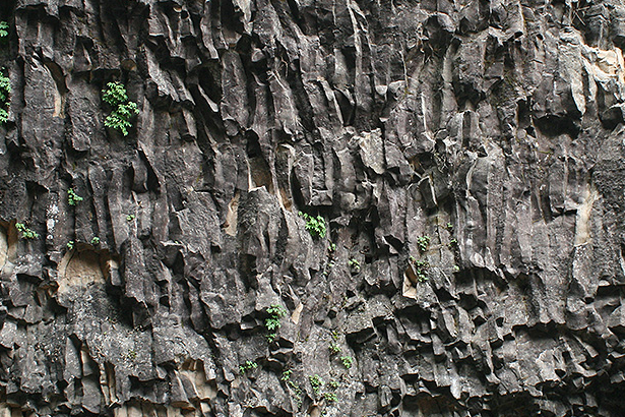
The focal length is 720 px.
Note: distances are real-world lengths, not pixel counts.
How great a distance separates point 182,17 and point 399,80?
7.33 feet

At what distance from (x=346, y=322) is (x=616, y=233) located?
108 inches

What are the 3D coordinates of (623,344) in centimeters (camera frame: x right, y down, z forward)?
(289, 126, 649)

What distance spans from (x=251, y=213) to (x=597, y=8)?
4209 millimetres

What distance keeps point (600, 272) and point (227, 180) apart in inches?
146

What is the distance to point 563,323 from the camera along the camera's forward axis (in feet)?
21.9

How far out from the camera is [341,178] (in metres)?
7.18

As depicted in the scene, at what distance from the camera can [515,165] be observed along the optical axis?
7.12m

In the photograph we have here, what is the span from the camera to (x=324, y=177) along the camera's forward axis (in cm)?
720

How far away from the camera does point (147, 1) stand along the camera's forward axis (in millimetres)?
7057

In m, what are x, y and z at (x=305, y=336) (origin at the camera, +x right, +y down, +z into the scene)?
(-0.06, 1.23, 7.01)

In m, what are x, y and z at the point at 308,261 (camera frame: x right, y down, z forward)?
(-0.03, 0.52, 7.07)

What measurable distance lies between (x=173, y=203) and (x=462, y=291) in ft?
9.57

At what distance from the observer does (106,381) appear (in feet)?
22.2

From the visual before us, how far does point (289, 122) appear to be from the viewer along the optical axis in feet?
23.6

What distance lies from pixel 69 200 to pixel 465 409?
4.24 m

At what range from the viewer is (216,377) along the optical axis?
6.82m

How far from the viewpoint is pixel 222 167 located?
7146mm
